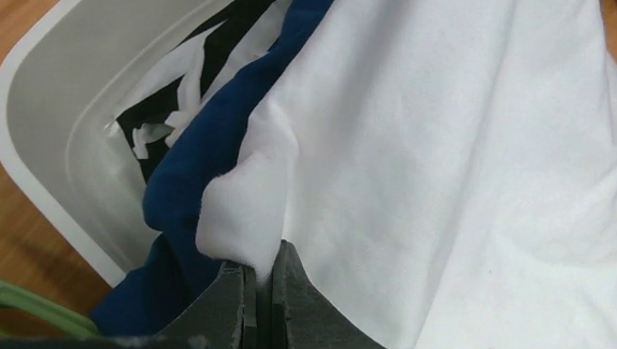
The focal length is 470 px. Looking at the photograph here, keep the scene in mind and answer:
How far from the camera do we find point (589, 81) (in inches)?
7.76

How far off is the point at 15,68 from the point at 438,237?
8.17 inches

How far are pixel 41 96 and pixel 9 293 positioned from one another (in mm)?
108

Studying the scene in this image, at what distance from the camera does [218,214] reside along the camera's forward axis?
117mm

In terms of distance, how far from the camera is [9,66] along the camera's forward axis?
0.216m

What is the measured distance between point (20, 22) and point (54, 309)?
8.87 inches

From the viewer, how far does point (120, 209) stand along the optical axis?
0.913ft

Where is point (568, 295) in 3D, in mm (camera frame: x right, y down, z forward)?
(117, 55, 217)

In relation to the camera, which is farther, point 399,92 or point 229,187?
point 399,92

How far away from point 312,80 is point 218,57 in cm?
16.9

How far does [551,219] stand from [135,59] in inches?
10.13

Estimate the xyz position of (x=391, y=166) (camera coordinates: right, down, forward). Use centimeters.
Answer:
(2.7, -0.2, 15.7)

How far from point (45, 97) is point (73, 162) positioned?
0.045m

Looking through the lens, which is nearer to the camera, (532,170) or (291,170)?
(291,170)

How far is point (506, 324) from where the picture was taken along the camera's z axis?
203 millimetres

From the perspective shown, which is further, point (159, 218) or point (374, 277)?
point (159, 218)

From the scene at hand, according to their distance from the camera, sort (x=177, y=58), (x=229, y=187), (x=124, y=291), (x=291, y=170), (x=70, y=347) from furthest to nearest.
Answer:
(x=177, y=58)
(x=124, y=291)
(x=291, y=170)
(x=229, y=187)
(x=70, y=347)

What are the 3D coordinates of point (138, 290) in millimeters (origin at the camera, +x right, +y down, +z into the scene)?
(-71, 48, 186)

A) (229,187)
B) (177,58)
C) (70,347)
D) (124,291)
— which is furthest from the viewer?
(177,58)

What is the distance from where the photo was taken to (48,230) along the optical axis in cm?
27.0

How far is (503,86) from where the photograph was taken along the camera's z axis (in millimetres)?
183

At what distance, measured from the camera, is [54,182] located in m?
0.226

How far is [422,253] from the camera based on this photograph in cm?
15.7
